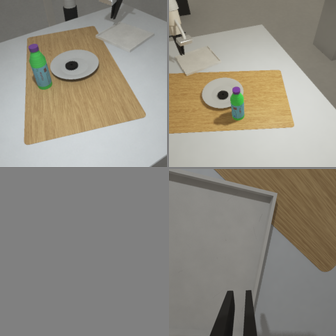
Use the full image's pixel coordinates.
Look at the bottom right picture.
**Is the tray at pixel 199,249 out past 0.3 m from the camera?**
No

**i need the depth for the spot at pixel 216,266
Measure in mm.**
The camera is 169 mm from the spot at pixel 216,266.

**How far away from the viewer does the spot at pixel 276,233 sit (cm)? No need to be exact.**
It's 18 cm away.

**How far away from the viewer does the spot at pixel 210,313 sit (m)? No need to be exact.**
The spot at pixel 210,313 sits about 0.18 m away.

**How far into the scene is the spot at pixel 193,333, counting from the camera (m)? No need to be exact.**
The camera is 0.18 m from the spot at pixel 193,333.

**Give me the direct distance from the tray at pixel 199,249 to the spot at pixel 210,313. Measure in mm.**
They're about 84 mm apart.

